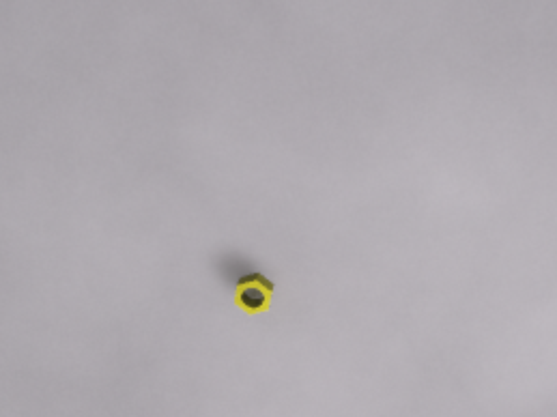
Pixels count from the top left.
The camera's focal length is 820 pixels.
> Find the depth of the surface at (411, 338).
approx. 23.0 centimetres
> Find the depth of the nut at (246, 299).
approx. 22.8 centimetres
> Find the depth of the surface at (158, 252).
approx. 22.9 centimetres
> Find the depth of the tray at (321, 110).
approx. 20.7 centimetres
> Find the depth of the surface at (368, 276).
approx. 22.4 centimetres
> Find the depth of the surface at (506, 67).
approx. 19.7 centimetres
